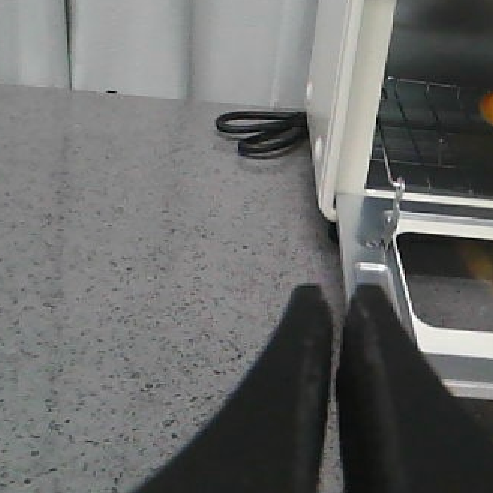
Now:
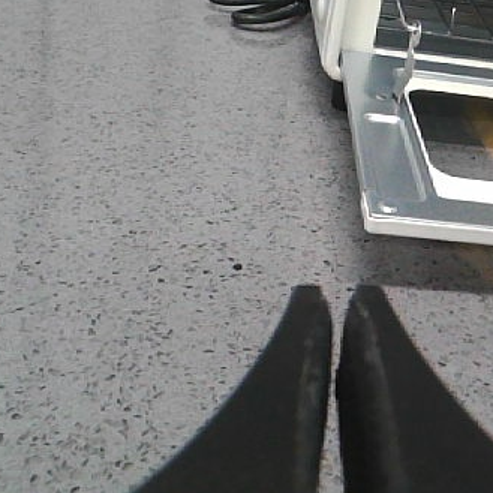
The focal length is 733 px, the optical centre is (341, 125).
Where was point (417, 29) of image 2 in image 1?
[400, 185]
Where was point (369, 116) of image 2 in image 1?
[359, 265]
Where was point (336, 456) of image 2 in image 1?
out of view
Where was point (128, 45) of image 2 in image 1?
[144, 182]
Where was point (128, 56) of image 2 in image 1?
[144, 194]
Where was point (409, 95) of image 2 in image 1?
[397, 239]
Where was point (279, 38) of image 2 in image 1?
[282, 165]
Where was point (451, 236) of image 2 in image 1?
hidden
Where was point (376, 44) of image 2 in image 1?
[368, 185]
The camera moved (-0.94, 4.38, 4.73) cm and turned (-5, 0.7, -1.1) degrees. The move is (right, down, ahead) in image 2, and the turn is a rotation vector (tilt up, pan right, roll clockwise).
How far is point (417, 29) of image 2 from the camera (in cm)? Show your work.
Same point in image 1: (400, 185)
Lens distortion: small
With the camera's turn undone = (400, 185) rotated by (5, -0.7, 1.1) degrees = (390, 122)
Disparity in y = 122 − 29 = 93 px
Pixels from centre = 122 − 125 = -3 px
Depth = (focal length × move down − pixels from centre × move ahead) / disparity = (733 × 4.38 − (-3) × 4.73) / 93 = (3210.54 − (-14.19)) / 93 = 3224.73 / 93 = 34.7 cm
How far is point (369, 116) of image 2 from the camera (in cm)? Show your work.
Same point in image 1: (359, 265)
Lens distortion: small
With the camera's turn undone = (359, 265) rotated by (5, -0.7, 1.1) degrees = (348, 200)
Disparity in y = 200 − 116 = 84 px
Pixels from centre = 200 − 125 = 75 px
Depth = (focal length × move down − pixels from centre × move ahead) / disparity = (733 × 4.38 − 75 × 4.73) / 84 = (3210.54 − 354.75) / 84 = 2855.79 / 84 = 34.0 cm
